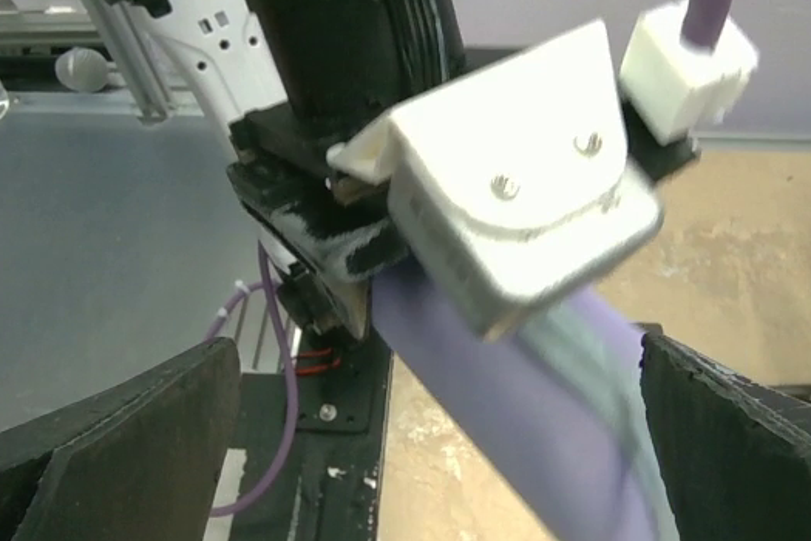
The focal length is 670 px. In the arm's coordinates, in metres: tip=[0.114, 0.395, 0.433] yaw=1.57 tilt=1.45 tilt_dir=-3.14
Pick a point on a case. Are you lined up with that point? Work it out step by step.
Case: at (538, 438)
Where the gripper would land if it went straight down: (439, 348)
Error right in the image ≈ 0.025 m
Error up in the image ≈ -0.006 m
Image right, in the arm's axes = (cos(yaw), sin(yaw)) = (cos(1.57), sin(1.57)) = (0.001, 1.000)
Image up, in the arm's axes = (-sin(yaw), cos(yaw)) = (-1.000, 0.001)
Move = error right × image right + error up × image up = 0.025 × (0.001, 1.000) + (-0.006) × (-1.000, 0.001) = (0.006, 0.025) m
New position = tip + move = (0.114, 0.395) + (0.006, 0.025) = (0.120, 0.420) m
Distance to move = √(0.006² + 0.025²) = 0.026 m
Lined up (within 0.02 m)? 0.026 ≥ 0.02, so no
